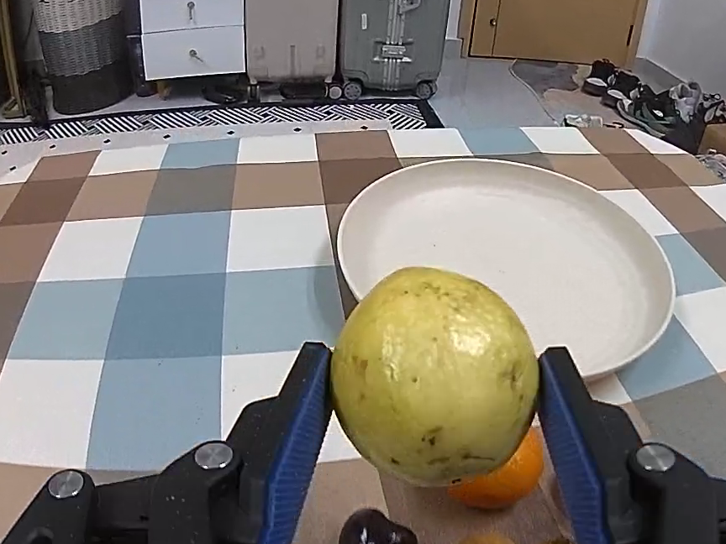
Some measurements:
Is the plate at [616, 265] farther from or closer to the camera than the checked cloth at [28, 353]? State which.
farther
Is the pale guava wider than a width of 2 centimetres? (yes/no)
yes
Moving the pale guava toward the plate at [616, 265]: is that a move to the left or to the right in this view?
right
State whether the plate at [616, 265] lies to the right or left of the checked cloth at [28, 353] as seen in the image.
right
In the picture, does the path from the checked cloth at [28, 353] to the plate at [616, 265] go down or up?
up
